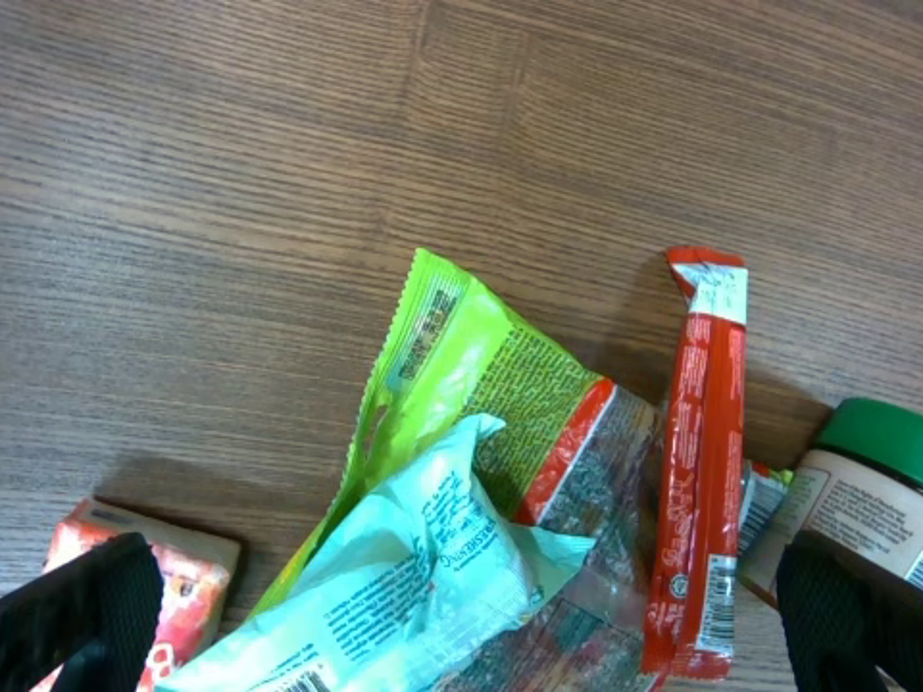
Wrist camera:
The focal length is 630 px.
Prompt: Relative to the TCP, is the barcode near (716,633) off to the right?
Response: yes

Prompt: what sideways move puts the gripper in line with the green lid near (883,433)? Tell me briefly.
Response: Roughly 146 millimeters right.

Prompt: In this picture, how far from the camera is the green lid? Tell me briefly.
Response: The depth is 219 millimeters.

Prompt: Going 35 millimeters along the direction the fingers point: short of the barcode near (716,633) still?
Response: yes

Prompt: Looking down the gripper's axis, how far ahead of the tips is the green packet? Tell me briefly.
Response: Approximately 117 millimeters.

